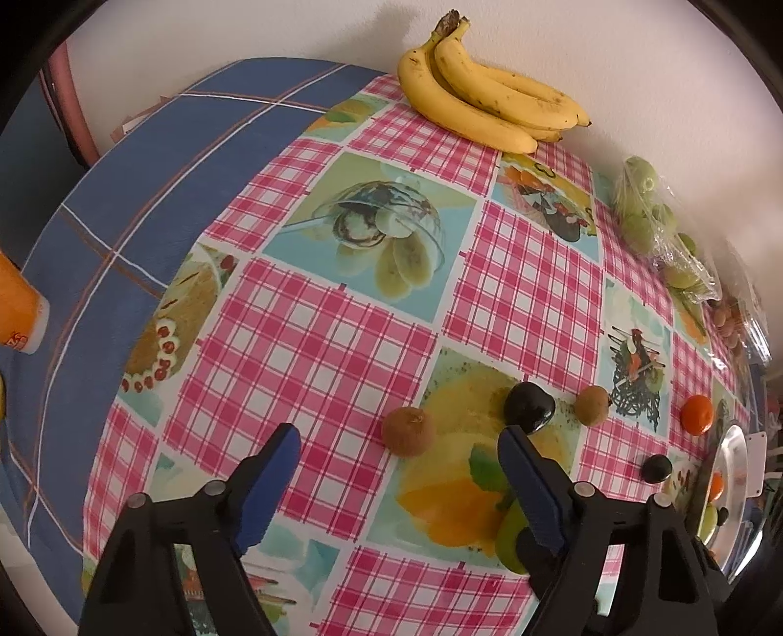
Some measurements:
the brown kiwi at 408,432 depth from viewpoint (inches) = 5.2
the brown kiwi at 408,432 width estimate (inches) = 1.0
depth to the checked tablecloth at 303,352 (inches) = 6.1
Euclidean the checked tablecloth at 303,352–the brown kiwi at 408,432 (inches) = 2.7
